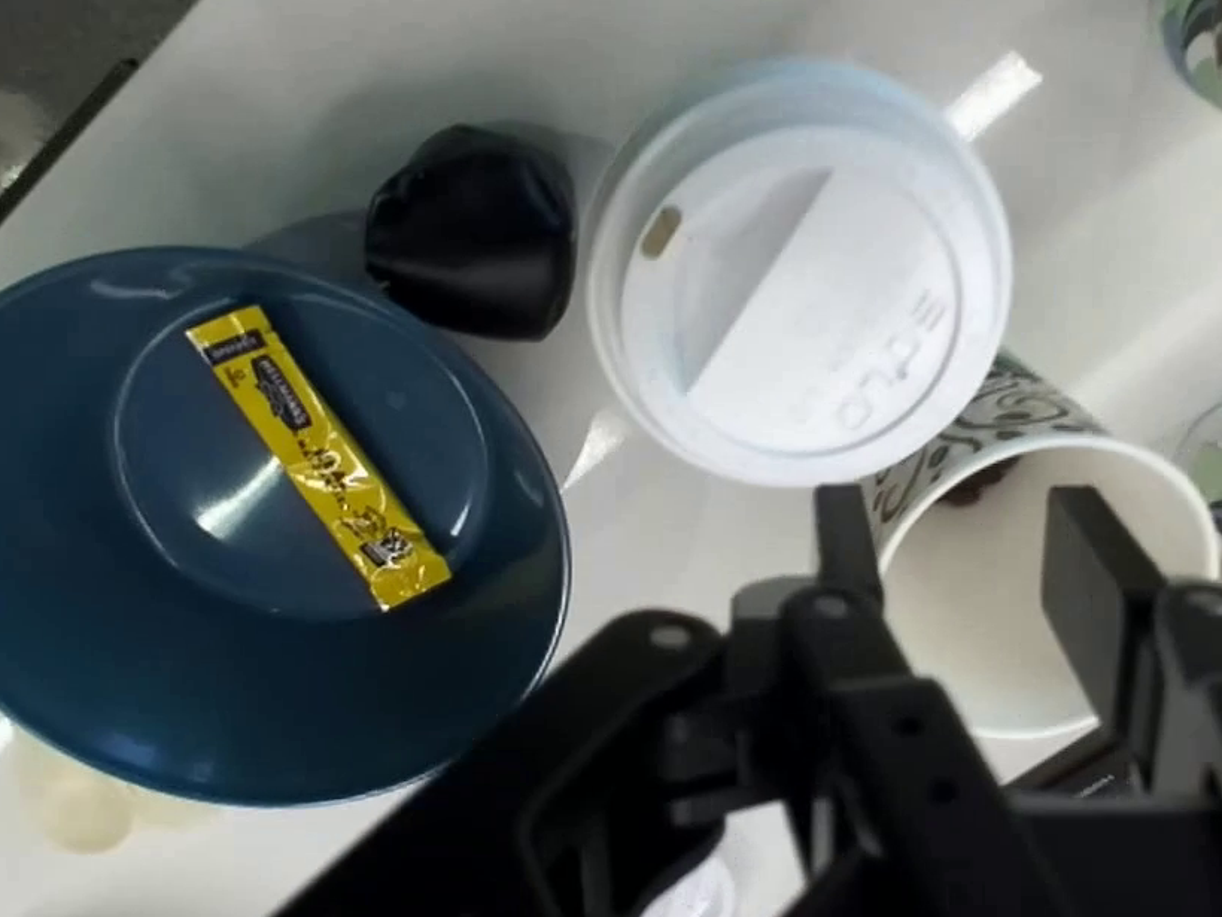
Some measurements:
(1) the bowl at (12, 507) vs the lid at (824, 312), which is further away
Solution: the bowl
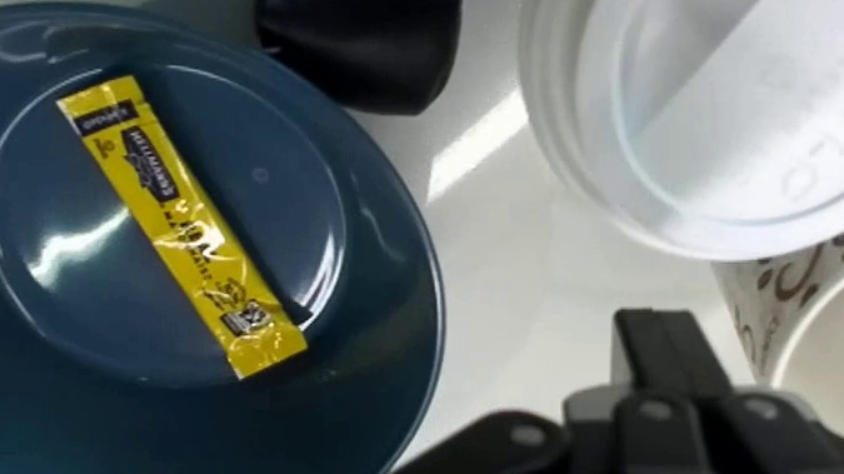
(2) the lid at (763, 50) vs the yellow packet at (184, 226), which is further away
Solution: the yellow packet
